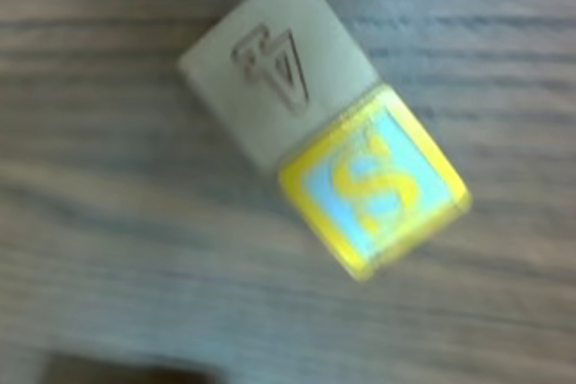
From the image, the width of the yellow-faced cube is estimated at 0.029 m.
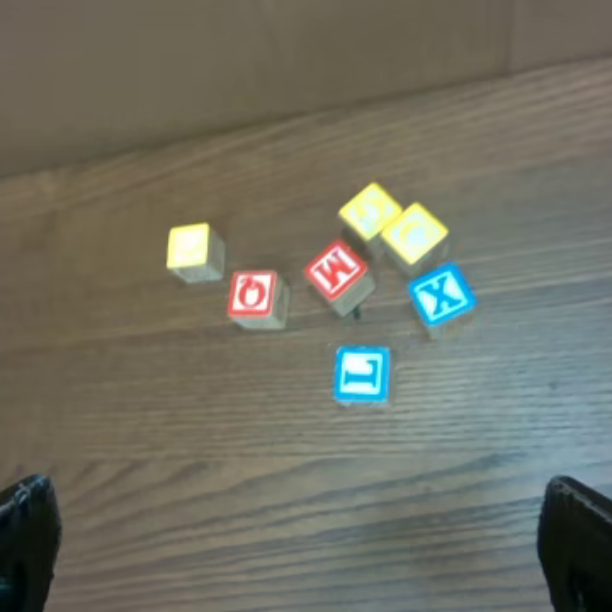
From the image, the width of the yellow-faced wooden cube near <415, 235> is estimated at 0.035 m.
